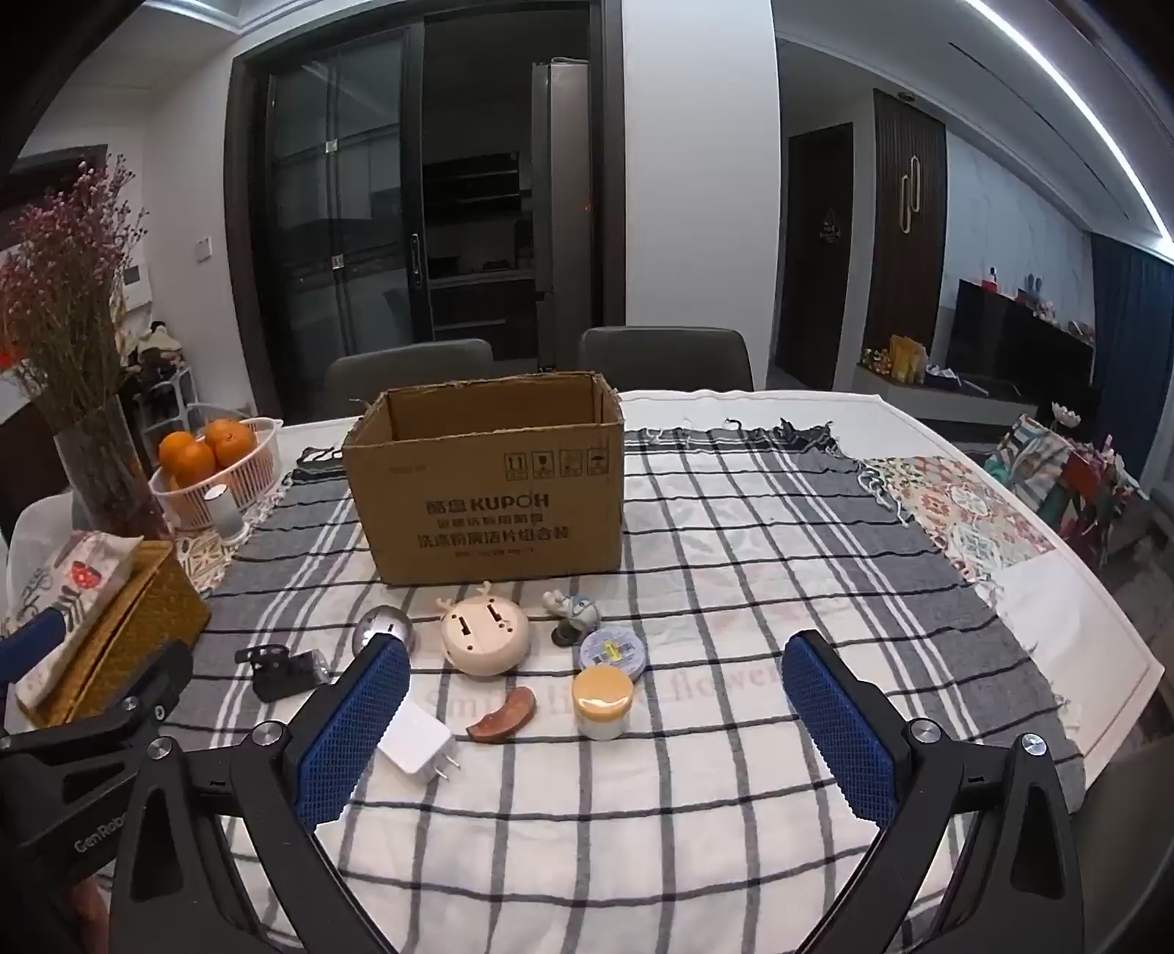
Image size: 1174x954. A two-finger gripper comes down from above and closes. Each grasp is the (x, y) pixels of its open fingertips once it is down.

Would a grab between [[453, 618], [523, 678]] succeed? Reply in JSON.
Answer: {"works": false, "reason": "finger_hits_object"}

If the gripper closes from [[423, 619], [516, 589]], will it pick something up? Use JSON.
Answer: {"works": false, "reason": "blocked"}

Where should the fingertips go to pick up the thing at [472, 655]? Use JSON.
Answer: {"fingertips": [[432, 651], [532, 618]]}

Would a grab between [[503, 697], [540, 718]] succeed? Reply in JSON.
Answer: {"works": true}

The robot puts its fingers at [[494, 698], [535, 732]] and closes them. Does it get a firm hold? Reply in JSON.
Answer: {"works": true}

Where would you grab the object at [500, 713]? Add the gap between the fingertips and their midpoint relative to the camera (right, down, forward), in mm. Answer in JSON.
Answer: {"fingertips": [[486, 704], [527, 740]], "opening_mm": 43, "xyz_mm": [-62, 152, 289]}

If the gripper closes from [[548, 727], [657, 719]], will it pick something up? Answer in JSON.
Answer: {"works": true}

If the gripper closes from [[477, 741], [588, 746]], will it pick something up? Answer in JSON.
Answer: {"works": false, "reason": "finger_hits_object"}

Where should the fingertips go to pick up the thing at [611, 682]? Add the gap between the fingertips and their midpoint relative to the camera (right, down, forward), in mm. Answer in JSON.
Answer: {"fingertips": [[558, 711], [645, 711]], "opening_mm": 60, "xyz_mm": [6, 142, 290]}

